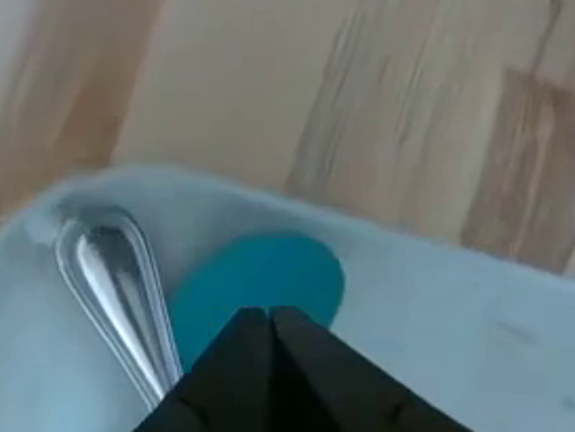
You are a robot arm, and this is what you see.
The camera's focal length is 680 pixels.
What's the distance between the turquoise utensil near column 258, row 289 and the metal spoon near column 125, row 291? I need it in inches.
1.4

Is the surface at column 500, row 129 out past 9 inches from the camera? Write 1 for yes and 0 for no.
0

Checking: how far is the surface at column 384, row 239 from the surface at column 199, row 283? I need it in inches.
2.0

Along the viewing direction, how far away is the turquoise utensil near column 258, row 289? I need it in inches.
7.0

Less than 4 inches from the camera: is that where the metal spoon near column 125, row 291 is? Write 1 for yes and 0 for no.
0

How far back from the lens is the surface at column 199, row 283? I need it in inches.
6.8

Tell me the distance from the viewpoint to the surface at column 180, row 116. I need it in inches.
6.5

Report the depth value at the surface at column 384, row 239. I need it in inches.
7.4

